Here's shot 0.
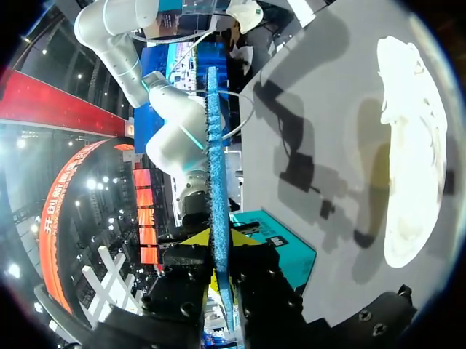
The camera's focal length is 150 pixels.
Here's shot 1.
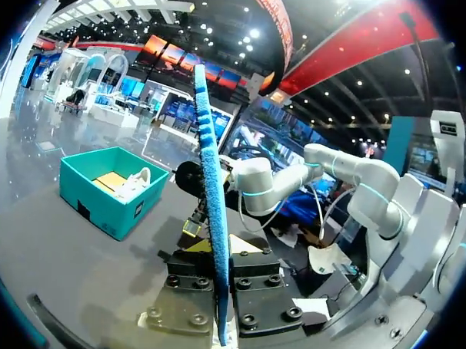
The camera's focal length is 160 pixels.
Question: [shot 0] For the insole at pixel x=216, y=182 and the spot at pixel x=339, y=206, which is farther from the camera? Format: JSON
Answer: {"result": "spot at pixel x=339, y=206"}

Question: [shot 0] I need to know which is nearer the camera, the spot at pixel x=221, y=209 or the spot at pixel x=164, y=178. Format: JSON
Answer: {"result": "spot at pixel x=221, y=209"}

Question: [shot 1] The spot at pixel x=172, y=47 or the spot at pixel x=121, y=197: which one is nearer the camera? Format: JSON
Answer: {"result": "spot at pixel x=121, y=197"}

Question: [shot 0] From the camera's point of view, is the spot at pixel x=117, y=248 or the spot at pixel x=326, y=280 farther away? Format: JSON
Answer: {"result": "spot at pixel x=117, y=248"}

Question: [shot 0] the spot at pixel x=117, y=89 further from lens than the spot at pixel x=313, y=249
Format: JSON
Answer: {"result": true}

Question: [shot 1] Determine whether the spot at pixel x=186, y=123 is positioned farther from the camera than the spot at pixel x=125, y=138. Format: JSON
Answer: {"result": true}

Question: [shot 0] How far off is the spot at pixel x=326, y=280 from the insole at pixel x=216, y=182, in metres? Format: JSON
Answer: {"result_m": 0.415}

